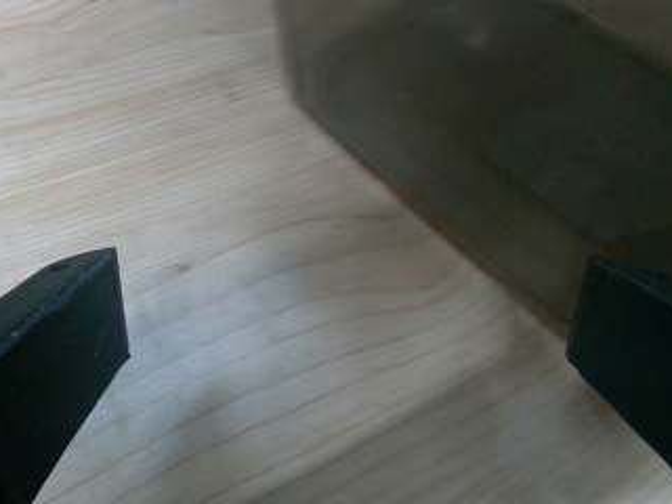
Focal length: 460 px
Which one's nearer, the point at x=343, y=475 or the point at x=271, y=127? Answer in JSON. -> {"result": "point at x=343, y=475"}
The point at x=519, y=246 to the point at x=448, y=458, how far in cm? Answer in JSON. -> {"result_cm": 6.3}
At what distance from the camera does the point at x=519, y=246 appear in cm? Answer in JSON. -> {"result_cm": 13.8}
